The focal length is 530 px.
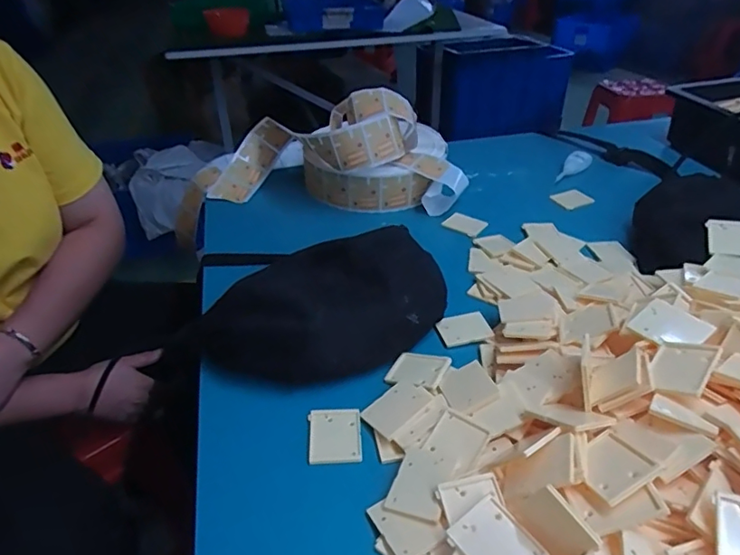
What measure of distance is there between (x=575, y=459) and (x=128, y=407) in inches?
23.26

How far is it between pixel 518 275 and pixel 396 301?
17.6cm

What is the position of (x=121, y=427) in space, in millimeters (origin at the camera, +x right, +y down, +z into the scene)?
(-343, 207, 730)

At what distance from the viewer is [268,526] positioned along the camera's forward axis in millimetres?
368

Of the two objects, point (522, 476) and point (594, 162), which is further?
point (594, 162)

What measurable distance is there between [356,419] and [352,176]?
0.38 m

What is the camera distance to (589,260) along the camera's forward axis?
63.7 cm

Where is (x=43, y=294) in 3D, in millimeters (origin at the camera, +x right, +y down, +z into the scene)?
(-443, 23, 718)

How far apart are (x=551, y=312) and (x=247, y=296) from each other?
29.0cm

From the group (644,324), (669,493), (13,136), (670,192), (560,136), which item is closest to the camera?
(669,493)

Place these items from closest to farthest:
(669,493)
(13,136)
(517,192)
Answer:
(669,493)
(13,136)
(517,192)

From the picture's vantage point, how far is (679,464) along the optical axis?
1.099 ft

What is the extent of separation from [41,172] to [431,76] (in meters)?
2.02

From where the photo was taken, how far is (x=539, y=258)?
0.64 metres

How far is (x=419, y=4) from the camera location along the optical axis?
7.510 ft

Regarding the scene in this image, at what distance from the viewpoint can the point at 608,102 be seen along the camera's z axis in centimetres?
221.8

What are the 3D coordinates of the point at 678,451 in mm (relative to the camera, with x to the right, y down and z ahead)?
(198, 111, 338)

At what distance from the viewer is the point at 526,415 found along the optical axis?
408mm

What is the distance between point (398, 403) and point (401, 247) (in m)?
0.20

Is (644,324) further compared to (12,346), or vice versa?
(12,346)

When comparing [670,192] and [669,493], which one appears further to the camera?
[670,192]

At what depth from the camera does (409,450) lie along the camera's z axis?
40.8cm

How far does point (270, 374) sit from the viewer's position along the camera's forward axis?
1.478 ft
